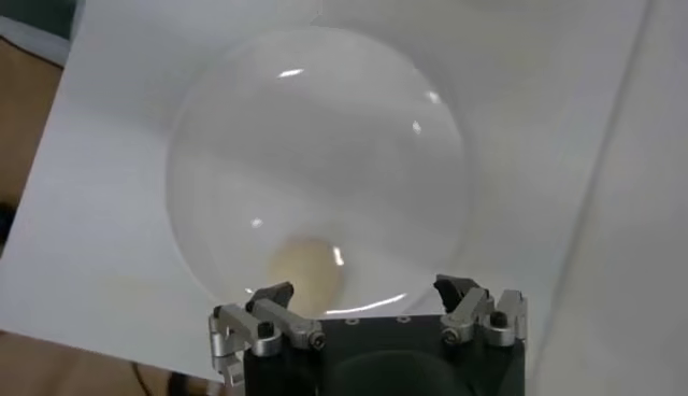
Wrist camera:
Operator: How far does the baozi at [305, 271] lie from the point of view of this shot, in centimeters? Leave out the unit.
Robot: 38.4
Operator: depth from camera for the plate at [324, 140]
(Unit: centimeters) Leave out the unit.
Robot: 38.4
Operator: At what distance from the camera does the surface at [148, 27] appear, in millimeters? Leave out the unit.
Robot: 353
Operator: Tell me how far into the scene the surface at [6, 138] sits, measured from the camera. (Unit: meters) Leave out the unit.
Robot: 0.968
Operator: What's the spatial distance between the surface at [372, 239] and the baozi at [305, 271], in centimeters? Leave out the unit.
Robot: 8.1
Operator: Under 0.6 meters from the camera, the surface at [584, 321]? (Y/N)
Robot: Y
